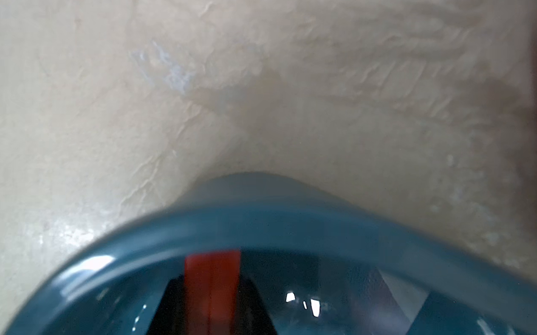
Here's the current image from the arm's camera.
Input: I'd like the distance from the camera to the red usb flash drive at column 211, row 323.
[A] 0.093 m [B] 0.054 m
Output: [A] 0.093 m
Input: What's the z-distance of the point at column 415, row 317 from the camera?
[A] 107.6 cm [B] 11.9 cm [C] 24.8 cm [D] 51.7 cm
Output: [B] 11.9 cm
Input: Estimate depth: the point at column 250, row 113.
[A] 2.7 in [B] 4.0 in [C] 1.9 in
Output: [B] 4.0 in
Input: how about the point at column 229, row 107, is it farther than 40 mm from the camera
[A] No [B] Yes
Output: [B] Yes
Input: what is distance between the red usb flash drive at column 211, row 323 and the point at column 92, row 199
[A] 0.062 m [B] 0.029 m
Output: [A] 0.062 m
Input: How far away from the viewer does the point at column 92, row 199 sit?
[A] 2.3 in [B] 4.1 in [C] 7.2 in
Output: [B] 4.1 in
